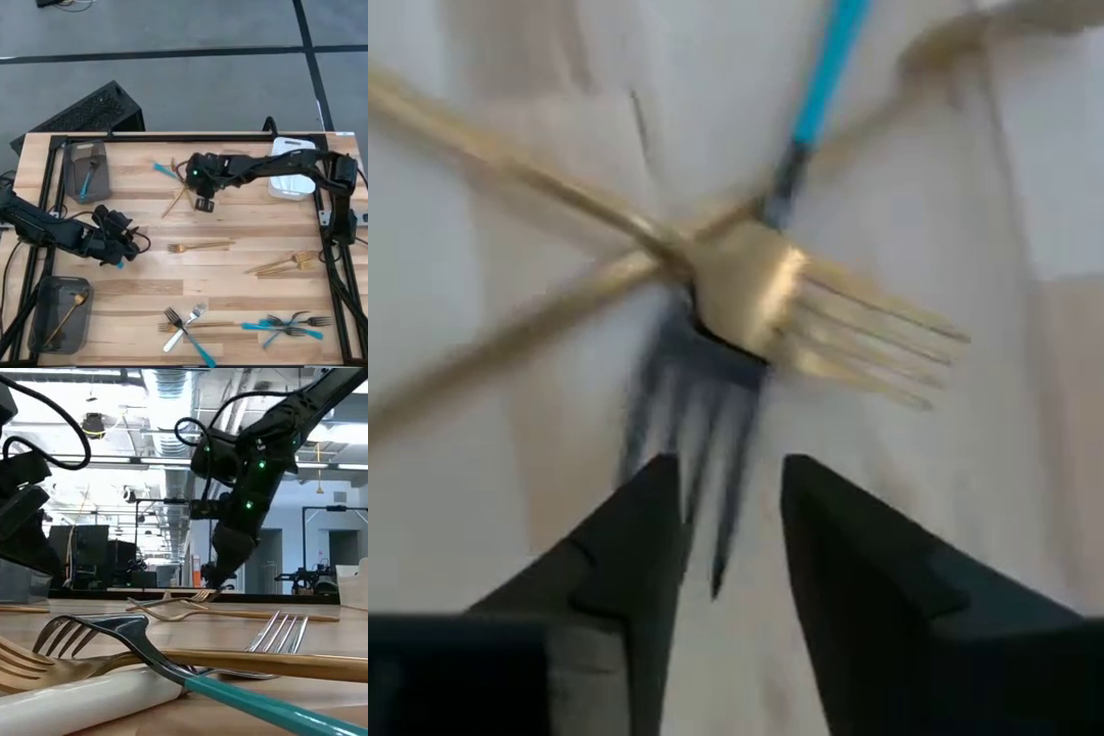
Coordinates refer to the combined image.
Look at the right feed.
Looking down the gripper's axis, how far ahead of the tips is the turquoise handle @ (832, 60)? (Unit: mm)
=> about 83 mm
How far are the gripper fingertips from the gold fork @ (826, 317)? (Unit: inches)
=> about 2.5 in
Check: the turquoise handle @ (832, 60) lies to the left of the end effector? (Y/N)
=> N
